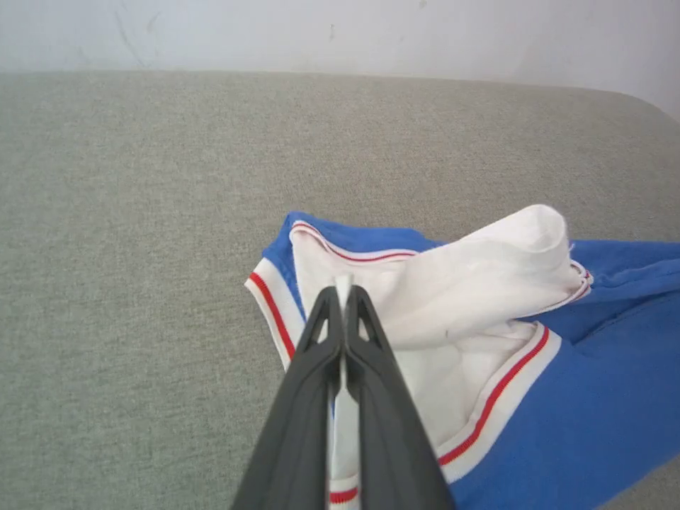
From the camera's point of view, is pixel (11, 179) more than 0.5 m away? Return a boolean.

false

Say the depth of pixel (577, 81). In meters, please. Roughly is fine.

0.64 m

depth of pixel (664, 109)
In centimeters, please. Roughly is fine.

76 cm

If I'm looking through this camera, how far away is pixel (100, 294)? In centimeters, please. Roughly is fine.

20 cm

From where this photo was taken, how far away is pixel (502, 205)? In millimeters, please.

282 mm

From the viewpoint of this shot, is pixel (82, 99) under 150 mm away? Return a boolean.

false

